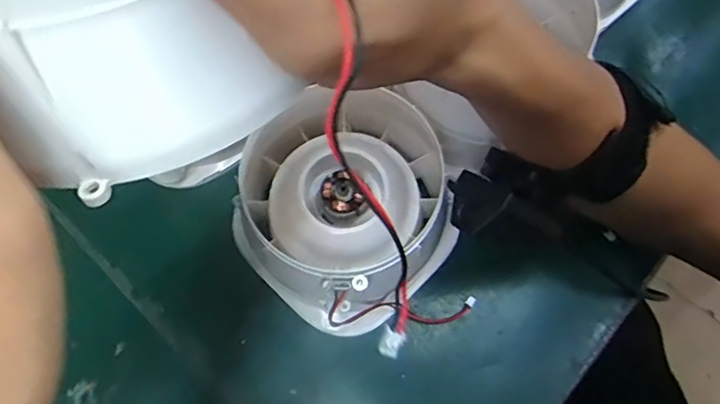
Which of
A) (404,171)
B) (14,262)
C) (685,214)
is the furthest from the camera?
(404,171)

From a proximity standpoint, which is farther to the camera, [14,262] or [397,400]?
[397,400]

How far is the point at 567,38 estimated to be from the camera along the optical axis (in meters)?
0.39

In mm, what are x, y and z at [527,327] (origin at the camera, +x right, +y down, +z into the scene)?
(112, 84, 370)

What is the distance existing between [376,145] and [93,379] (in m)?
0.24

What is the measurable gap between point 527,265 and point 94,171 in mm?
314

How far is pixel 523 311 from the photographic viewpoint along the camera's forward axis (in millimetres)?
374

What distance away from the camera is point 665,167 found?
295 millimetres

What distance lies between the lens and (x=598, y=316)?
37.1 cm

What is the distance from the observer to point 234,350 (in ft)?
1.19

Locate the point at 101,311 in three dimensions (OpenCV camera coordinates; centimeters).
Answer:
(-17.8, 7.6, 38.0)

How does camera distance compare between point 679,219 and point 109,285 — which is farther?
point 109,285

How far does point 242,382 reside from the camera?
0.35 metres

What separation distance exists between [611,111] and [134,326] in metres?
0.32

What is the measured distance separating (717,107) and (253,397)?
1.319 ft

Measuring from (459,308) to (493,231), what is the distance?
0.06 metres

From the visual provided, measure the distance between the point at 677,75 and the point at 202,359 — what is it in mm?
412

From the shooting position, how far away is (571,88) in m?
0.22

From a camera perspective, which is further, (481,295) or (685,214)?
(481,295)

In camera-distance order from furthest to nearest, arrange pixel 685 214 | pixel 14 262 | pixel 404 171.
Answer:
pixel 404 171 → pixel 685 214 → pixel 14 262

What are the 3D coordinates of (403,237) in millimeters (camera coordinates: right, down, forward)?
(27, 22, 346)

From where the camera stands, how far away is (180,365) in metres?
0.36

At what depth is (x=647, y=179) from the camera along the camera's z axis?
30.1cm
